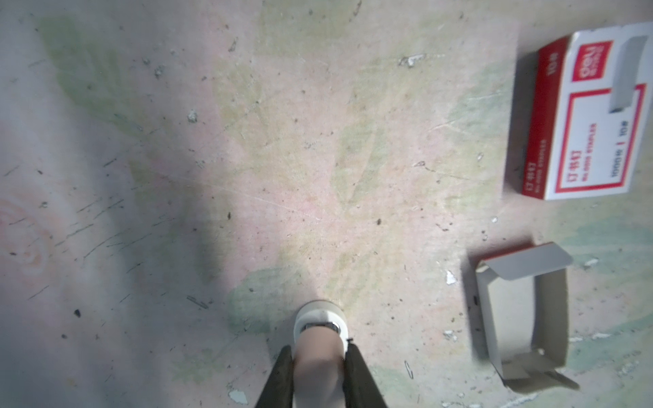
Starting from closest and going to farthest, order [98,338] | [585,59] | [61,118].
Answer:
[585,59], [61,118], [98,338]

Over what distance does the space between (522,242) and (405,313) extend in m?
0.059

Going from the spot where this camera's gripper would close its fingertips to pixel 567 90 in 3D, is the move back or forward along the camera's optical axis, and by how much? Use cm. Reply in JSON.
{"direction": "back", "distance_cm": 1.8}

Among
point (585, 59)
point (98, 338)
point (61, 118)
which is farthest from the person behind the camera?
point (98, 338)

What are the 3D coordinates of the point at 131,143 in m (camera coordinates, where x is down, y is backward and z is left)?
(-0.030, -0.094, 0.077)

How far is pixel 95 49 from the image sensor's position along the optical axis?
0.280 feet

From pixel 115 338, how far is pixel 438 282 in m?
0.169

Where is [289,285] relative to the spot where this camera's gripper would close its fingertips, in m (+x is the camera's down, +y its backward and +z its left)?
(-0.022, -0.016, 0.013)

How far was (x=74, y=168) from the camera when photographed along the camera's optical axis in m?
0.098

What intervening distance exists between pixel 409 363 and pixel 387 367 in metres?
0.012

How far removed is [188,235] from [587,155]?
0.512ft

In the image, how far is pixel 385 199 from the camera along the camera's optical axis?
97 millimetres

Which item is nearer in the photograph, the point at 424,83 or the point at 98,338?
the point at 424,83

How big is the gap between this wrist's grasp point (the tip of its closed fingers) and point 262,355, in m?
0.044

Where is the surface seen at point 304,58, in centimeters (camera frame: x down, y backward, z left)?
(-5.6, -8.4, 0.5)

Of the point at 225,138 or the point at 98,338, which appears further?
the point at 98,338

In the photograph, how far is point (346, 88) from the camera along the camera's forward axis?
0.283ft

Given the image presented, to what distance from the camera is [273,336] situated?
0.391 feet

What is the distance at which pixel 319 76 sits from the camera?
0.085 m

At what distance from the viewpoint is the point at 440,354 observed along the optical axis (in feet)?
0.389

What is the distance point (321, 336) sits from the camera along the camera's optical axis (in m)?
0.088

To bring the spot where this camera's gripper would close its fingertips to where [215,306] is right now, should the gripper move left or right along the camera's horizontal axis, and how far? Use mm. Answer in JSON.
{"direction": "left", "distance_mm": 51}

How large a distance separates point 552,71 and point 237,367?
0.180 metres

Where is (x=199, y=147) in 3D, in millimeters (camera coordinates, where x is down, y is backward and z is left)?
(-28, -94, 49)

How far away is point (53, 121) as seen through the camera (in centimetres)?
9.3

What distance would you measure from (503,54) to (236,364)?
0.174 metres
